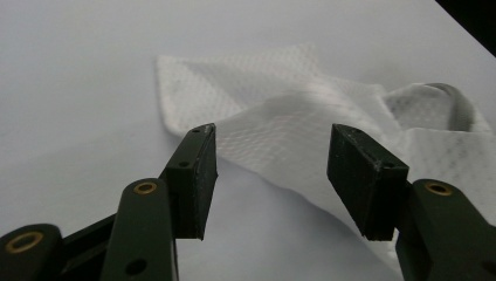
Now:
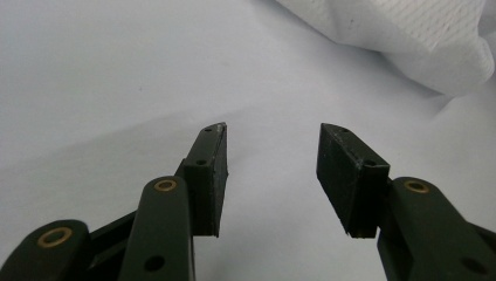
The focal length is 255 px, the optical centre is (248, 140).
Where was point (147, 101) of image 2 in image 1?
[140, 143]
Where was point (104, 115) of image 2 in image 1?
[106, 157]
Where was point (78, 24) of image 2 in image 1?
[85, 87]
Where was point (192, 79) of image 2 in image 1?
[176, 121]
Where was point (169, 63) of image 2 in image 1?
[156, 111]
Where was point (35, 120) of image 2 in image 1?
[55, 165]
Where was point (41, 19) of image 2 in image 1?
[58, 87]
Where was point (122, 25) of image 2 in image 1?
[119, 84]
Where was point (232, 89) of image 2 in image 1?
hidden
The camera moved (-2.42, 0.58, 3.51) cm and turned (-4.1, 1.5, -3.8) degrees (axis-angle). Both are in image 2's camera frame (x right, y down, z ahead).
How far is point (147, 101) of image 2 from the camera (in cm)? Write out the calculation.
In image 1: (140, 143)
Lens distortion: small
With the camera's turn undone = (140, 143) rotated by (4.1, -1.5, 3.8) degrees = (132, 117)
Parallax in y = 117 - 101 = 16 px
Pixels from centre = 117 - 140 = -23 px
Depth = (focal length * move down - pixels from centre * move ahead) / parallax = (255 * 0.58 - (-23) * 3.51) / 16 = (147.9 - (-80.73)) / 16 = 228.63 / 16 = 14.3 cm
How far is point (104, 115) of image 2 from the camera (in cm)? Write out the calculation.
In image 1: (106, 157)
Lens distortion: small
With the camera's turn undone = (106, 157) rotated by (4.1, -1.5, 3.8) degrees = (97, 129)
Parallax in y = 129 - 115 = 14 px
Pixels from centre = 129 - 140 = -11 px
Depth = (focal length * move down - pixels from centre * move ahead) / parallax = (255 * 0.58 - (-11) * 3.51) / 14 = (147.9 - (-38.61)) / 14 = 186.51 / 14 = 13.3 cm
